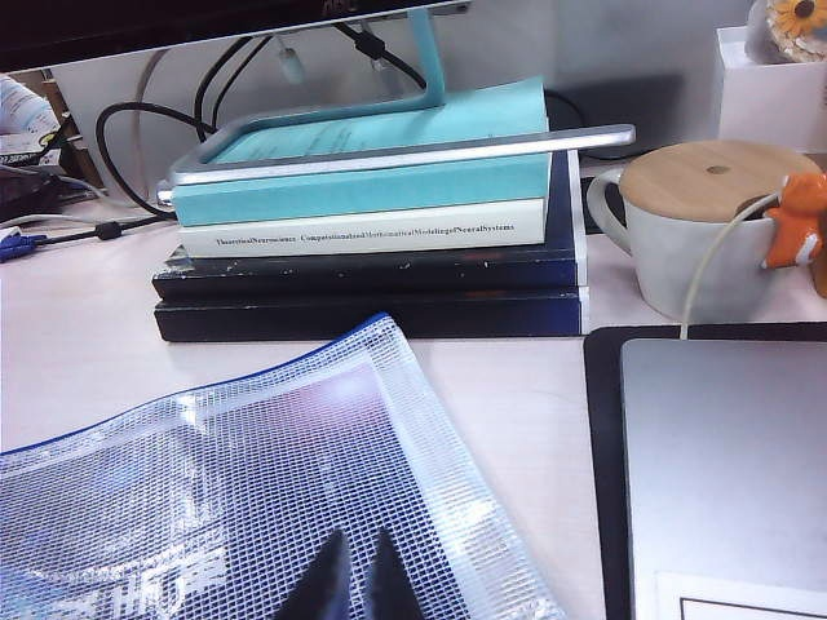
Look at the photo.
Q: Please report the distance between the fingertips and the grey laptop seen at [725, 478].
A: My estimate: 18.6 cm.
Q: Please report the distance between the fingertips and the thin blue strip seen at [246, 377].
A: My estimate: 29.6 cm.
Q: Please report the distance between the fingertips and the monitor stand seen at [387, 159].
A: My estimate: 31.4 cm.
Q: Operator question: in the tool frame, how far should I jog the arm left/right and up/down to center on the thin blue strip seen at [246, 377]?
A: It's 10.7 cm to the left and 15.1 cm down in the gripper's frame.
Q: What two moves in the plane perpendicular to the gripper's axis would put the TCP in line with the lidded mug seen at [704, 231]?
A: In the gripper frame, pointing the fingers straight at the lidded mug seen at [704, 231] calls for a shift of 15.1 cm to the right and 4.4 cm down.
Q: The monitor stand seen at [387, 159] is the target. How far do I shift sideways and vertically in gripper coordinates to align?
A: The alignment correction needed for the monitor stand seen at [387, 159] in the gripper's own frame is 2.0 cm to the left and 3.5 cm down.
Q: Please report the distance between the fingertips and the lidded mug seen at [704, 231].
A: My estimate: 27.1 cm.
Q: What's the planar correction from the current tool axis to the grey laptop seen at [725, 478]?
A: To center the grey laptop seen at [725, 478] on the tool axis, the gripper moves 12.5 cm to the right and 9.4 cm down.
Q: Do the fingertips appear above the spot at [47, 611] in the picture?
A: Yes.
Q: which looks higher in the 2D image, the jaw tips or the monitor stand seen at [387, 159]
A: In the 2D image, the monitor stand seen at [387, 159] appears higher than the jaw tips.
